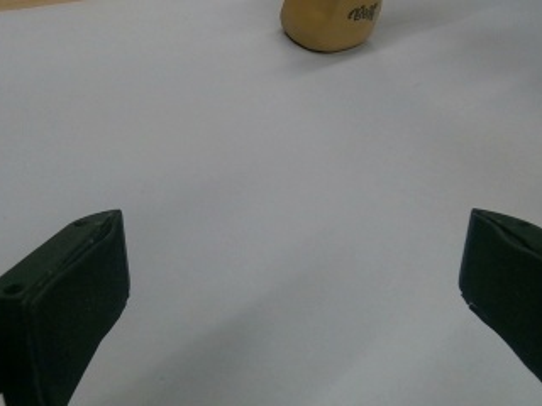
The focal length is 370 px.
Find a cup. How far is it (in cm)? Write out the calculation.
Position in the image: (329, 21)
Opposite edges: (282, 26), (373, 26)
Size in the image = 373 - 282 = 91 px
Physical size ≈ 7.8 cm
Depth = focal length × physical size / size in the image = 370 × 7.8 / 91 = 31.7 cm
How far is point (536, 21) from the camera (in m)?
0.419
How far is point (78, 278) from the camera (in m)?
0.070
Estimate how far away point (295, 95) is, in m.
0.264
